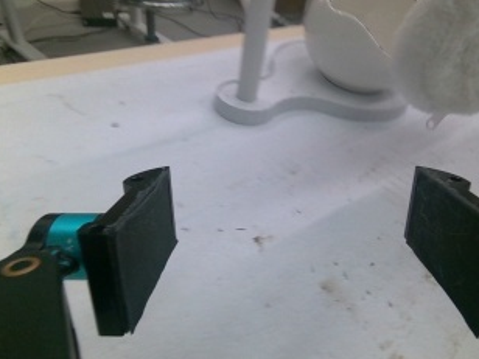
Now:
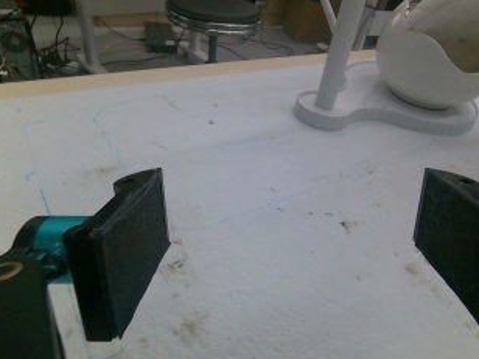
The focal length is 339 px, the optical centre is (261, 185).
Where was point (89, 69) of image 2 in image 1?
[15, 47]
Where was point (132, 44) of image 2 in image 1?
[66, 17]
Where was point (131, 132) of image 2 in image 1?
[11, 145]
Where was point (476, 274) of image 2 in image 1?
on the gripper
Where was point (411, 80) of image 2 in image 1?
[339, 64]
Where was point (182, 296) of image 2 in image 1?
hidden
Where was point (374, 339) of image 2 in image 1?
out of view
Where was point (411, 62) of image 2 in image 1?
[337, 46]
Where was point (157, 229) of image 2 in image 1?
on the gripper
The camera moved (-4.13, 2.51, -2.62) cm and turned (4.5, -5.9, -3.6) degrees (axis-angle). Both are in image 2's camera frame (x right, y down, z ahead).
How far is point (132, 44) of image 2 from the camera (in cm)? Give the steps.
Same point in image 1: (66, 17)
Lens distortion: small
With the camera's turn undone = (66, 17) rotated by (-4.5, 5.9, 3.6) degrees = (125, 46)
Disparity in x = 125 - 132 = -7 px, too small to triangulate
Depth ~ 204.6 cm
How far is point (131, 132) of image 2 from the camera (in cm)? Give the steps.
Same point in image 1: (11, 145)
Lens distortion: small
With the camera's turn undone = (11, 145) rotated by (-4.5, 5.9, 3.6) degrees = (65, 160)
Disparity in x = 65 - 131 = -66 px
Pixels from centre = 65 - 261 = -196 px
Depth = (focal length * move right - pixels from centre * move ahead) / disparity = (339 * (-4.13) - (-196) * (-2.62)) / (-66) = (-1400.07 - 513.52) / (-66) = -1913.59 / (-66) = 29.0 cm
